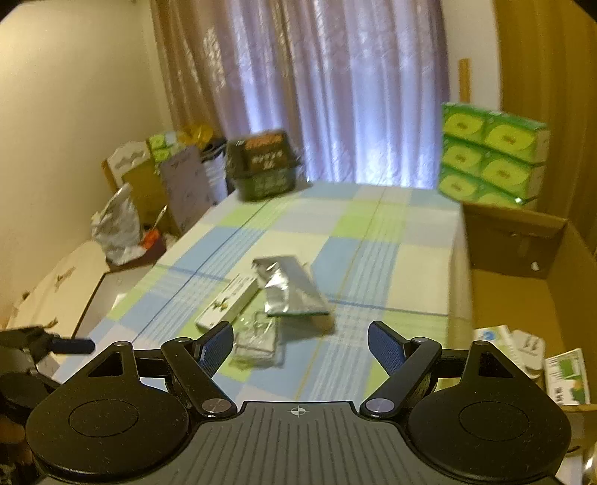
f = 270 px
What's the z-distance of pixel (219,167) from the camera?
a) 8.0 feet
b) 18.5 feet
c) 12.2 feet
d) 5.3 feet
d)
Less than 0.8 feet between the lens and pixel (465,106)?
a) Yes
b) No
b)
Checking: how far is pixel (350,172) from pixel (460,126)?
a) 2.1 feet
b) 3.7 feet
b)
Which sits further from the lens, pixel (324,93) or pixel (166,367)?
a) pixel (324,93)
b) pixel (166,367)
a)
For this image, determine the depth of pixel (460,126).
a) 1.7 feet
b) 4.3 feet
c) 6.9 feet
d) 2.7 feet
a)
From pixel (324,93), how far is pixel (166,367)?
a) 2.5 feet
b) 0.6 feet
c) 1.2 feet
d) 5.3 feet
d)
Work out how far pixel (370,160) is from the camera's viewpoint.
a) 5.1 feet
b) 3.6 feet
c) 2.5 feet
a)
